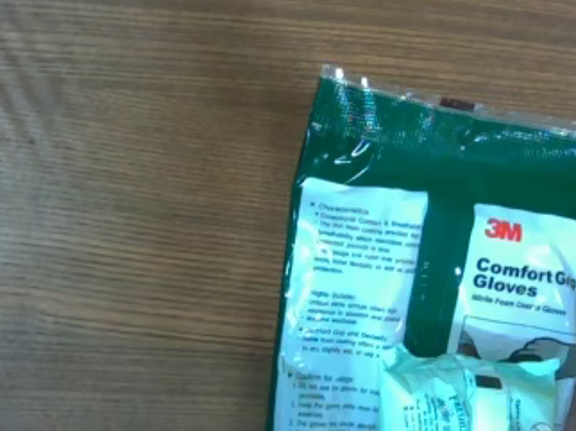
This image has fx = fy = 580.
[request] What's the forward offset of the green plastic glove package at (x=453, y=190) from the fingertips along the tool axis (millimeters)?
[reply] 144 millimeters.
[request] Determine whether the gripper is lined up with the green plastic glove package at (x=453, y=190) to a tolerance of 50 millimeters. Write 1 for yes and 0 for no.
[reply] 0
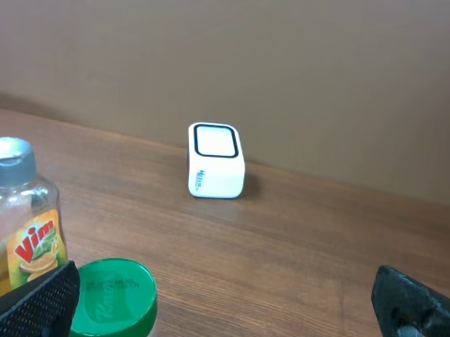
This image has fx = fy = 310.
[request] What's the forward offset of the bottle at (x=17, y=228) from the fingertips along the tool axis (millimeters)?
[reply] 105 millimeters.
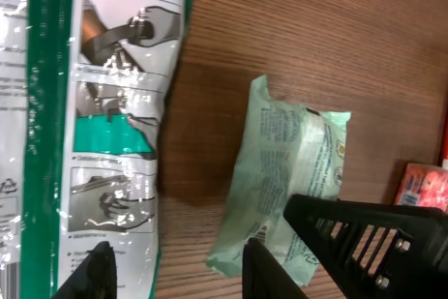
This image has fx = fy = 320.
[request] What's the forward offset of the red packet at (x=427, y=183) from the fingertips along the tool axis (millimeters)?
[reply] 187 millimeters.
